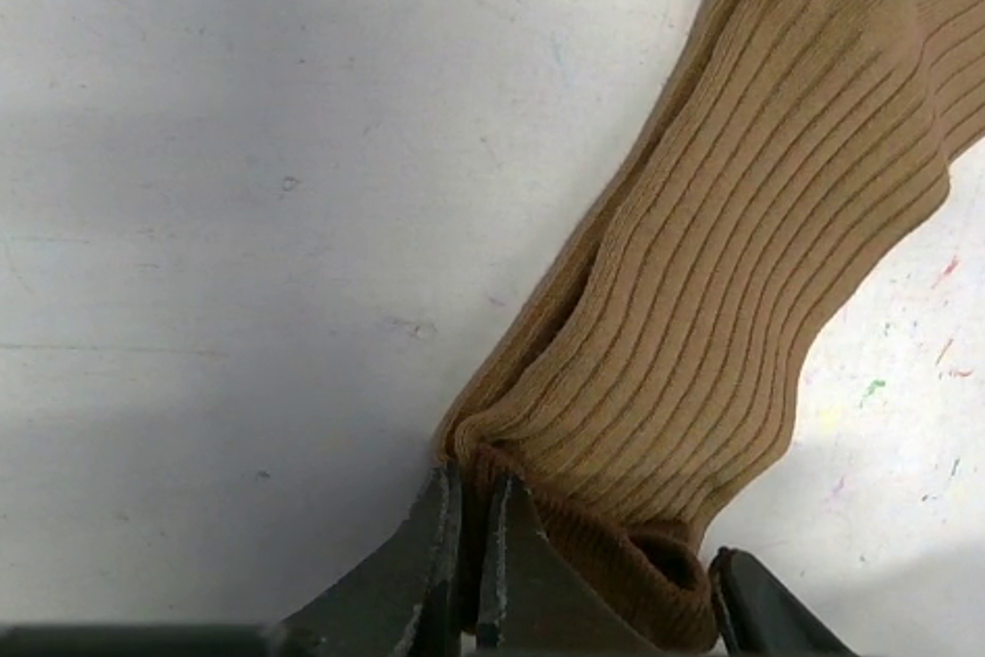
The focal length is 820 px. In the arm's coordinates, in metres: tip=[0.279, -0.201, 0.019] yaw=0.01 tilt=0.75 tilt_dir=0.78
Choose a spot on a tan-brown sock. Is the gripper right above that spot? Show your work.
Tan-brown sock: pixel (884, 23)
Spot straight below the gripper: (455, 466)
Gap right in the image: about 0.092 m
Gap up in the image: about 0.081 m
Image right, in the arm's axes = (cos(yaw), sin(yaw)) = (cos(0.01), sin(0.01)) = (1.000, 0.010)
Image up, in the arm's axes = (-sin(yaw), cos(yaw)) = (-0.010, 1.000)
Move = gap right * image right + gap up * image up = 0.092 * (1.000, 0.010) + 0.081 * (-0.010, 1.000) = (0.091, 0.082) m
New position = tip + move = (0.279, -0.201) + (0.091, 0.082) = (0.370, -0.119) m
Distance to move = sqrt(0.091^2 + 0.082^2) = 0.122 m
Lined up (within 0.02 m)? 0.122 >= 0.02, so no
